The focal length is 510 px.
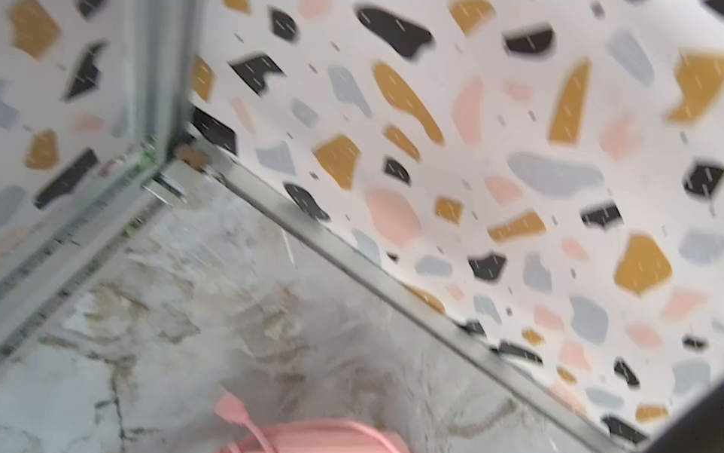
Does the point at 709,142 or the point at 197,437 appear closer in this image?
the point at 709,142

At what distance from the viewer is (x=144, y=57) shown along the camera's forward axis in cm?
41.2

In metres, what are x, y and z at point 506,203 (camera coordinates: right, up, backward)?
(0.111, 0.015, -0.374)

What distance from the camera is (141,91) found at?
0.441 meters

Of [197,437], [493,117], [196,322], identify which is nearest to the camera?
[493,117]

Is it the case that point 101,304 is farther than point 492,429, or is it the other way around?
point 492,429

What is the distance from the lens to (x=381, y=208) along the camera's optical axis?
1.470 feet

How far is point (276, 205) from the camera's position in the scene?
0.494 m

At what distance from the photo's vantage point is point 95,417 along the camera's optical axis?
1.190ft

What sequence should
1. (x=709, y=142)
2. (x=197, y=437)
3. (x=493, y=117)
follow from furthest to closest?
(x=197, y=437) > (x=493, y=117) > (x=709, y=142)

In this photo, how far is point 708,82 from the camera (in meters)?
0.247

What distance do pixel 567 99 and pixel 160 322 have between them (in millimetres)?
318

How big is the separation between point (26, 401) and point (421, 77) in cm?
31.1

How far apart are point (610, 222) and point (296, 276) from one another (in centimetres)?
26.0

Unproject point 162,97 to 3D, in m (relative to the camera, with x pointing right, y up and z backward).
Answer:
(-0.150, 0.092, -0.446)

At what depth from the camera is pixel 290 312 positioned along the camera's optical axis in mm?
436

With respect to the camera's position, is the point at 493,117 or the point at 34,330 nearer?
the point at 493,117

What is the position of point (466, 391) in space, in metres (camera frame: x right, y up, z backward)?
(0.099, -0.145, -0.456)

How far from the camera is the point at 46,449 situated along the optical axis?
13.68 inches

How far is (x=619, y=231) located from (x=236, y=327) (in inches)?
11.70

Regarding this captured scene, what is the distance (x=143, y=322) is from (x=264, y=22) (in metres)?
0.214

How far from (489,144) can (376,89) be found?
8.6cm

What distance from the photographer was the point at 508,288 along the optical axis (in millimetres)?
436
